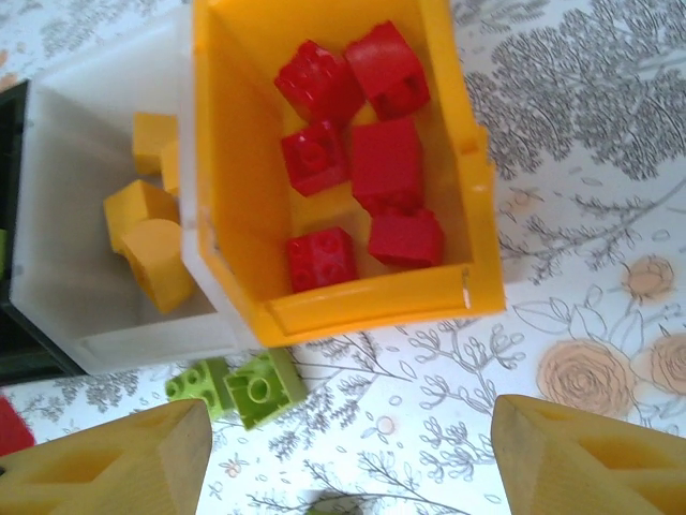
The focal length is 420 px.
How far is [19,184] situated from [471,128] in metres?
0.247

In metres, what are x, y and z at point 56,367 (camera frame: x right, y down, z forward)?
(-0.179, 0.068, 0.256)

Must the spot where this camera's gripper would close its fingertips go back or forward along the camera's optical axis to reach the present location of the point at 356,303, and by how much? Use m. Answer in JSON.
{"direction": "forward", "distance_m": 0.099}

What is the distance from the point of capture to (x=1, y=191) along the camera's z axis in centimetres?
27.3

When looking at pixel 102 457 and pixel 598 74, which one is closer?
pixel 102 457

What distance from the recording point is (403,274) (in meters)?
0.184

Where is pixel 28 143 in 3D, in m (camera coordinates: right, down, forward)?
(-0.185, -0.066, 0.240)

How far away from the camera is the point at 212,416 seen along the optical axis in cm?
23.1

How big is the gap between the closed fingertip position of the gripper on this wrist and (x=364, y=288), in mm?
98

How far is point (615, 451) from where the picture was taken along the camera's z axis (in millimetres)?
71

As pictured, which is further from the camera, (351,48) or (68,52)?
(68,52)

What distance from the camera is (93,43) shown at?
0.367 m

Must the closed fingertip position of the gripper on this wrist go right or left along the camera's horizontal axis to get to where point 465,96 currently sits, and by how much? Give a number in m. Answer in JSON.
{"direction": "right", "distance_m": 0.043}

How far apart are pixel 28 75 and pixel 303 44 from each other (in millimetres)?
324

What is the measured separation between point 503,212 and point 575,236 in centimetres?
3.6

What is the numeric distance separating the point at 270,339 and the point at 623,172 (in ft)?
0.628

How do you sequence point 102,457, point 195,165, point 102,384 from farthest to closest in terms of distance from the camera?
point 102,384 → point 195,165 → point 102,457

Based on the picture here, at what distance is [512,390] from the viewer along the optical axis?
20.0 centimetres

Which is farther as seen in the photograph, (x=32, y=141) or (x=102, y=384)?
(x=102, y=384)

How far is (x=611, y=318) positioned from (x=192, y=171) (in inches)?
8.07

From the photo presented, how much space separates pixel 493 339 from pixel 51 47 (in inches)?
18.05

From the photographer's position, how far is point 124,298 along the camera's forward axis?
0.897ft

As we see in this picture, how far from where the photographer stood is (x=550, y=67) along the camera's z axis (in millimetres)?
225

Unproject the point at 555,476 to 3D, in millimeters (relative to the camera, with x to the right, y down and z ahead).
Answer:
(34, 36, 68)

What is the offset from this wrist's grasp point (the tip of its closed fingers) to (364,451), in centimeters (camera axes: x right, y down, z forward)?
(0.9, 6.6, 12.4)

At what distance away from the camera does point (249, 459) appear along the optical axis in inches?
9.40

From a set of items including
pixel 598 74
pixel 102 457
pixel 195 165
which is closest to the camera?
pixel 102 457
